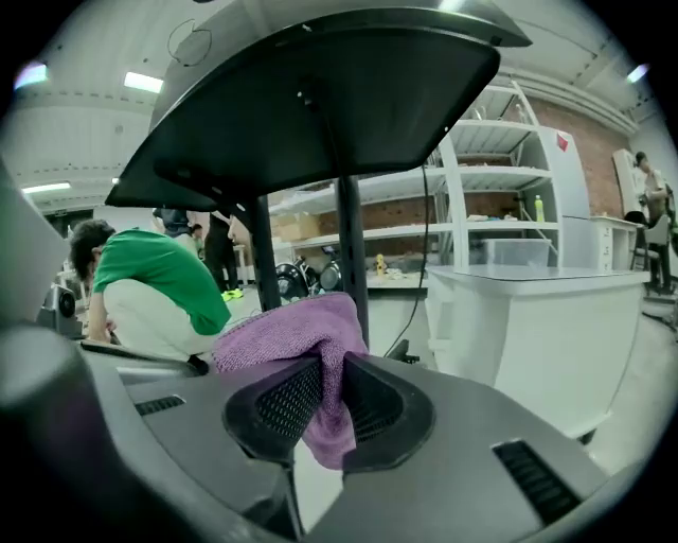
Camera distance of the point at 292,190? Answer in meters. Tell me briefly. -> The point at 292,190 sits 2.14 meters from the camera.
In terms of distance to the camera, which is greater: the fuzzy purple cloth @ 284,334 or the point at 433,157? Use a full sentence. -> Depth comparison of the fuzzy purple cloth @ 284,334 and the point at 433,157: the farther is the point at 433,157.
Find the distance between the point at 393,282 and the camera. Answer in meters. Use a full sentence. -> By my estimate, the point at 393,282 is 1.25 meters from the camera.
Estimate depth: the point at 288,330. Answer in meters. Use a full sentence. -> The point at 288,330 lies at roughly 0.09 meters from the camera.
